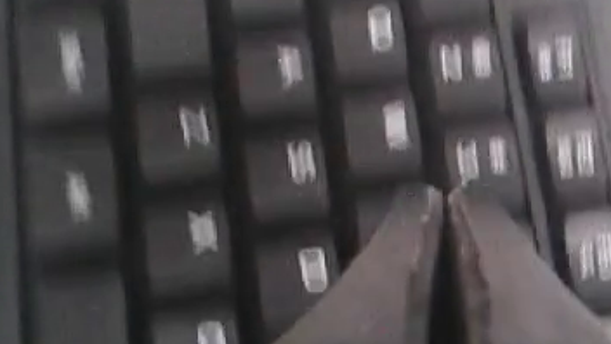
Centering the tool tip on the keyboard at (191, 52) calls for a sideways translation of 4.8 centimetres left.
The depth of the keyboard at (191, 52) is 16.6 centimetres.
